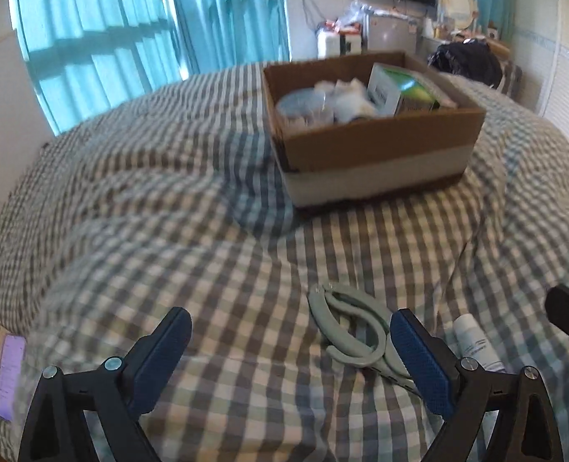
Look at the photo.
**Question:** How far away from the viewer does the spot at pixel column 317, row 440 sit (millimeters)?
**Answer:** Roughly 106mm.

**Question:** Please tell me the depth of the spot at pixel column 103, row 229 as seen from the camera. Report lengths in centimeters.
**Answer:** Depth: 20.0cm.

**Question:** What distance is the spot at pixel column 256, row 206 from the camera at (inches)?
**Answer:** Close to 11.4in.

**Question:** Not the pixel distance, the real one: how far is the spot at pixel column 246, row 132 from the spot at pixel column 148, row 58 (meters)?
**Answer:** 1.529m or so.

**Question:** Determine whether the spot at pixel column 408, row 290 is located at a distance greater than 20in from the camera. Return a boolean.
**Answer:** false

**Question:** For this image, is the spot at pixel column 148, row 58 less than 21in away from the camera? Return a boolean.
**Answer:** false

